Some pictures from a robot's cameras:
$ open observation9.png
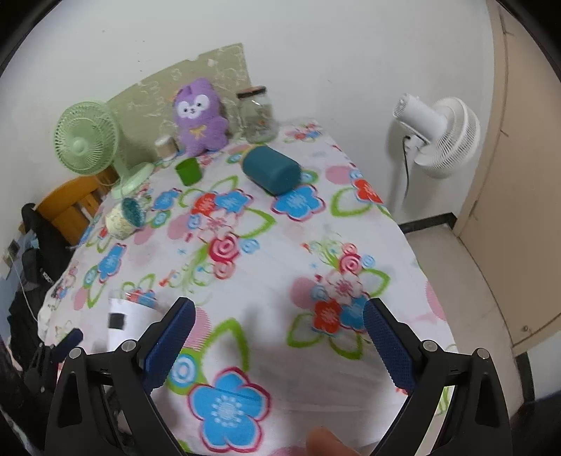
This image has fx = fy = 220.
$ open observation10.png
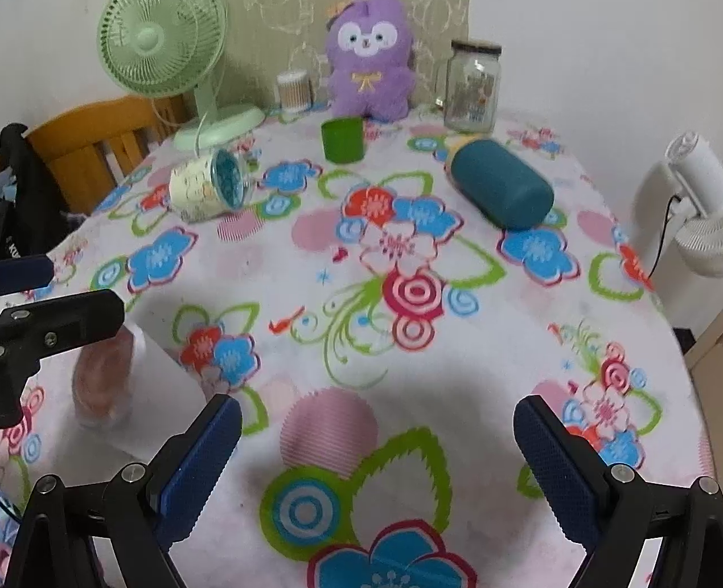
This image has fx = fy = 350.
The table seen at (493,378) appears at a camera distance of 21cm.
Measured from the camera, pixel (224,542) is 15cm away.
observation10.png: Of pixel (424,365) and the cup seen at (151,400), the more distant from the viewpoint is pixel (424,365).
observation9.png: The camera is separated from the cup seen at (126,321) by 17cm.
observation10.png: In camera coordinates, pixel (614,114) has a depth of 49cm.
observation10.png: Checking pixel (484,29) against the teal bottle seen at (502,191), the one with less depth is the teal bottle seen at (502,191).
